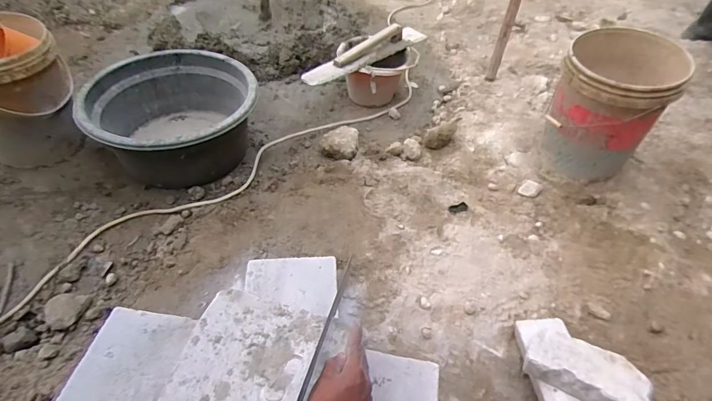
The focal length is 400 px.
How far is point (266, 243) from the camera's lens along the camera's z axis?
1.057 m

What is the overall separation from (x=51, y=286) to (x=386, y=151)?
1045mm

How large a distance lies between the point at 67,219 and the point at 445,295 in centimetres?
109.6

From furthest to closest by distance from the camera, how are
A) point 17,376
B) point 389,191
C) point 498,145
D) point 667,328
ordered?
point 498,145 → point 389,191 → point 667,328 → point 17,376

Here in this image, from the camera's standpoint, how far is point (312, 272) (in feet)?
2.918

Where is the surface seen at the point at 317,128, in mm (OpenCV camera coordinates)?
(-141, -266, 1493)

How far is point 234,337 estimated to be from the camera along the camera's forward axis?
61.2 centimetres

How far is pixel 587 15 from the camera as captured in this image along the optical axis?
2.257 m

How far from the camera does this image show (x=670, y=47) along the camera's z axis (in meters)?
1.134

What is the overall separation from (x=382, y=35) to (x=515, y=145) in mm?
661

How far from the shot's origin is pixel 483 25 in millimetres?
2153

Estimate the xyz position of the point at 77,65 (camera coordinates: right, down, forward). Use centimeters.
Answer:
(-109.4, -53.0, 158.3)

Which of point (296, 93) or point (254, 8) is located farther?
point (254, 8)

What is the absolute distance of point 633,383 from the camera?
0.699m

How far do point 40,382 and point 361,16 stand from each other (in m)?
2.125

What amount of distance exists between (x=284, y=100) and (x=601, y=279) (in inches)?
50.29

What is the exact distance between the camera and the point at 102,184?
1279 millimetres

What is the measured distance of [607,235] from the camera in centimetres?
112.2

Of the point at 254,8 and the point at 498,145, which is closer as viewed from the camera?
the point at 498,145

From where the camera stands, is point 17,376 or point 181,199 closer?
point 17,376

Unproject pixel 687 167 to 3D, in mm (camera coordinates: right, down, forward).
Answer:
(1114, -111, 1352)

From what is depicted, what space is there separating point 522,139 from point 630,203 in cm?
38.7

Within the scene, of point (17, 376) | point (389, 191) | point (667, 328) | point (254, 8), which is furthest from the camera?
point (254, 8)
